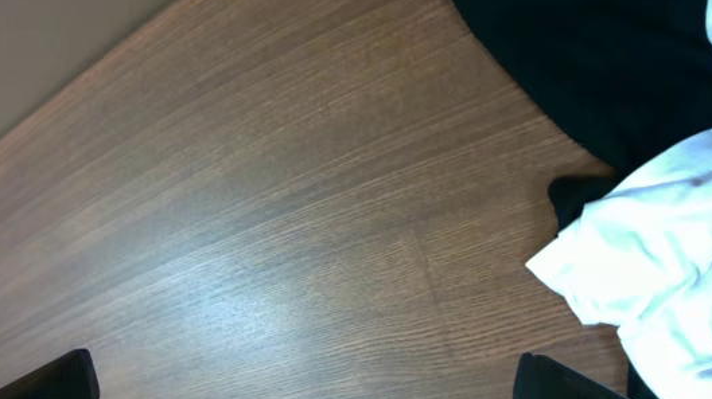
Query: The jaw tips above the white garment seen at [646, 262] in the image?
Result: No.
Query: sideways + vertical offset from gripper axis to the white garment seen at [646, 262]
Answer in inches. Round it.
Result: Move the gripper 7in right and 2in down.
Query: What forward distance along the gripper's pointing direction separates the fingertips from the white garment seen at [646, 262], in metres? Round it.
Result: Roughly 0.13m ahead of the tips.
